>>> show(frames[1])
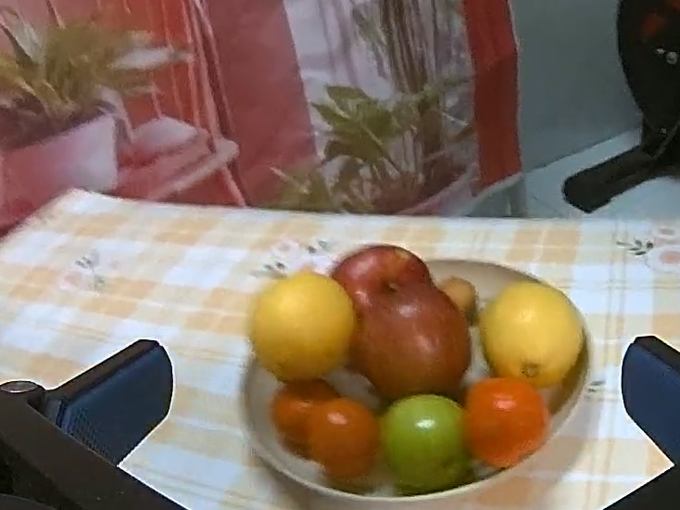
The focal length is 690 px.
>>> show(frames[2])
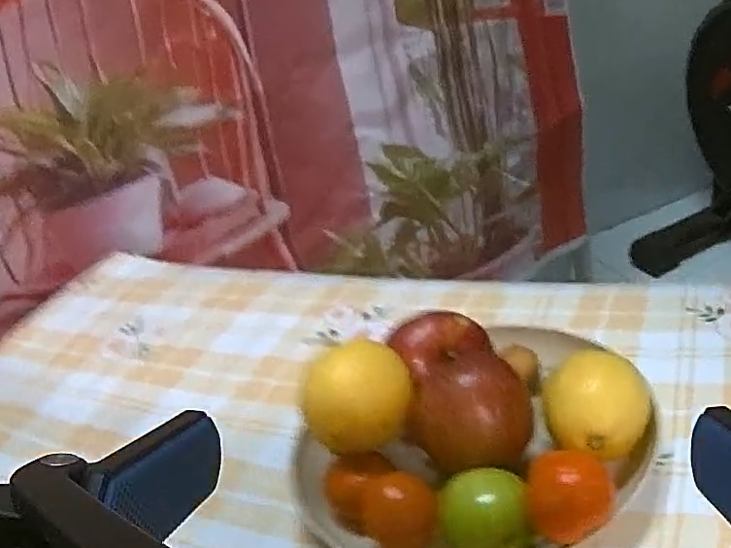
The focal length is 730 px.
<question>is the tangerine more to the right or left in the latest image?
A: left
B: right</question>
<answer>B</answer>
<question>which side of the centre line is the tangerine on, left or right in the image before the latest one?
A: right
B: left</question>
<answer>A</answer>
